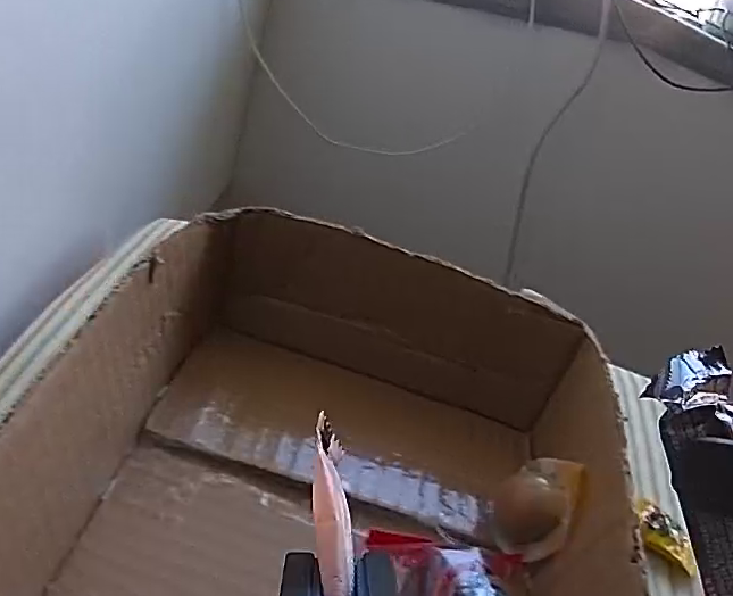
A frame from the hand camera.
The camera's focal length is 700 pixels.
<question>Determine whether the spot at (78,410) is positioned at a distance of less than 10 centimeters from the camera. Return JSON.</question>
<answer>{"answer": false}</answer>
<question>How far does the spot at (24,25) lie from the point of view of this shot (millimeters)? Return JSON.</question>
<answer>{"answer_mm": 240}</answer>
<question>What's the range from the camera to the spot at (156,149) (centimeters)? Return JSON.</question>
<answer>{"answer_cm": 46.1}</answer>
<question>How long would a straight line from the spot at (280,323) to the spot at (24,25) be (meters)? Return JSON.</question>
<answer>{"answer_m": 0.170}</answer>
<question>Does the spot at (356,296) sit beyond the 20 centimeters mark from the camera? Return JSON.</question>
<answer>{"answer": true}</answer>
